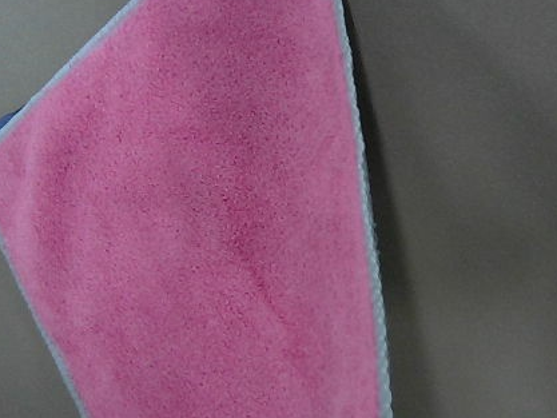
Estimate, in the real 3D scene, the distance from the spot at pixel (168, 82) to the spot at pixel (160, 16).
2.9 cm

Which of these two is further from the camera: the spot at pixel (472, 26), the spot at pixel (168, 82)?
the spot at pixel (168, 82)

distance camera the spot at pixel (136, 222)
29.9 cm

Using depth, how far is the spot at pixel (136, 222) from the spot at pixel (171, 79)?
7.0 cm

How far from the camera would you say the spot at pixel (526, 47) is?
21.0 cm

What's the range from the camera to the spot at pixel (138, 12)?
28.3 cm

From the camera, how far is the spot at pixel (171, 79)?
27.7 cm

